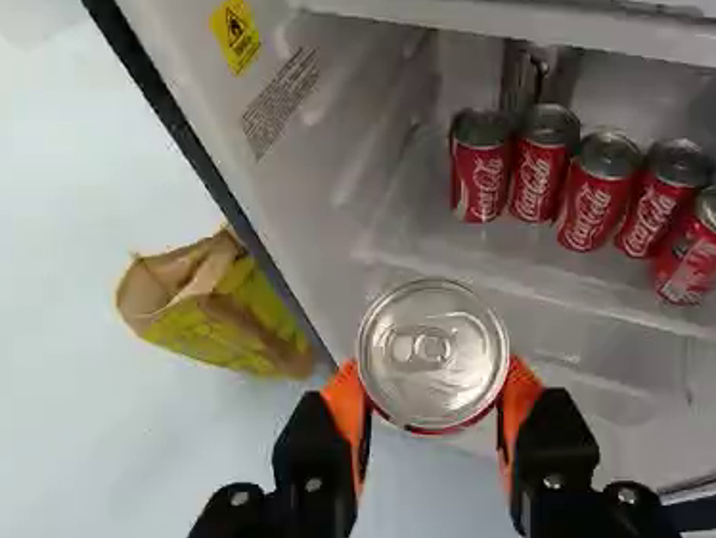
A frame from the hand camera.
How far does the camera sit from the fridge shelf at (506, 261)?
Answer:
41.1 cm.
Identify whichever of the red drink can at (433, 351) and the spot at (0, 171) lies farther from the camera.
Answer:
The spot at (0, 171).
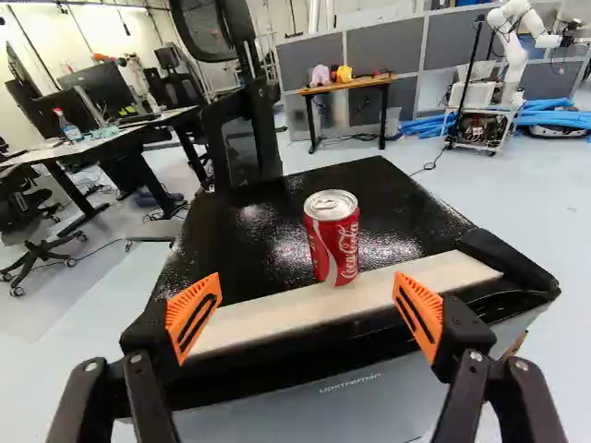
How far does the camera sit from the office chair at (242, 128)?
Answer:
66.7 cm.
Identify whichever of the spot at (397, 221) and the red soda can at (331, 237) lies farther from the camera.
Answer:
The spot at (397, 221).
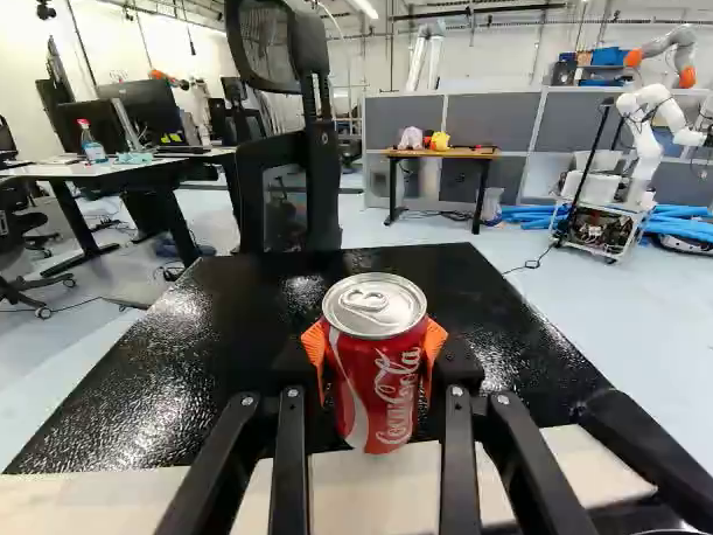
How far does the camera sit from the red drink can at (382, 388)?
Answer:
14.1 cm.
Identify whichever of the spot at (393, 499) and the spot at (549, 212) lies farther from the camera.
Answer:
The spot at (549, 212).
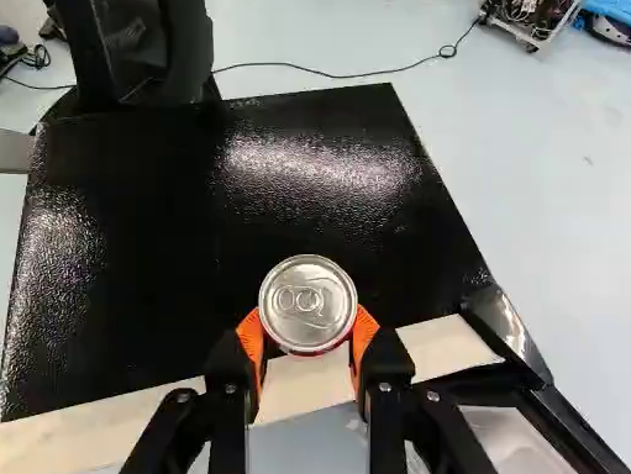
How far does the camera sit from the can at (309, 305)?
Answer:
16.8 cm.
Identify whichever of the spot at (6, 194) and the spot at (513, 149) lies farther from the camera.
Answer:
The spot at (513, 149).
